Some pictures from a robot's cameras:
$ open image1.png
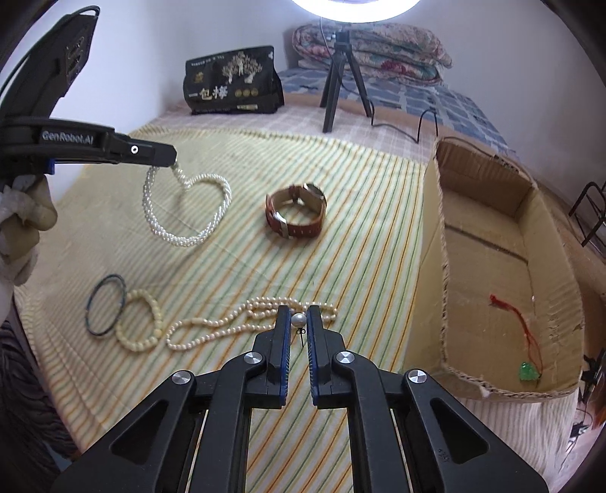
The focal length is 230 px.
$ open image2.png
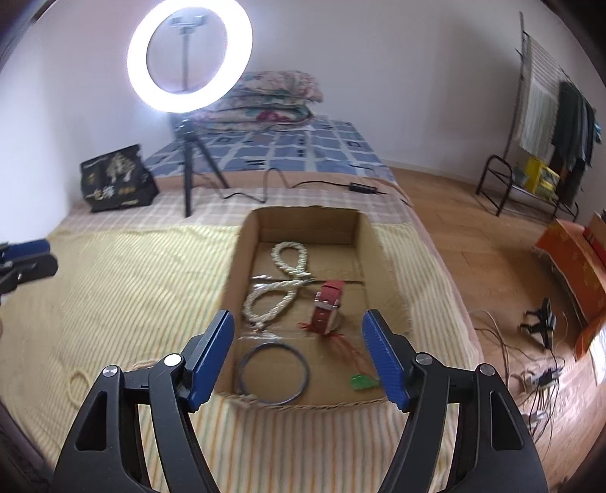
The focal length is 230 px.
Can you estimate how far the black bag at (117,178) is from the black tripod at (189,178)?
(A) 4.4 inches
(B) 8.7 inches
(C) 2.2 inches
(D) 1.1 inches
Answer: B
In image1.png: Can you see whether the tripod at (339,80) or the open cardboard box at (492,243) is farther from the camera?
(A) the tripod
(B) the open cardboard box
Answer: A
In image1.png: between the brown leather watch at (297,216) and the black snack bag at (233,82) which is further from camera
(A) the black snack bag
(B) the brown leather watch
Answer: A
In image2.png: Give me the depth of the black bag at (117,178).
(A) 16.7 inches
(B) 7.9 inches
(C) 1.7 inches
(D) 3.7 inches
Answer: A
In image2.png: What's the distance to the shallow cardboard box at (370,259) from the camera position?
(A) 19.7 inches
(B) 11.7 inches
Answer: B
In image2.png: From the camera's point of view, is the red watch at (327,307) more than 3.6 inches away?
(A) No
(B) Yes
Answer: B
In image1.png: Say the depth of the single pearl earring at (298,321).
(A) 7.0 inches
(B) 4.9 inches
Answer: B
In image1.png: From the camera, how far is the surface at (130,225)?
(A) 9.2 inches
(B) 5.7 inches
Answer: A
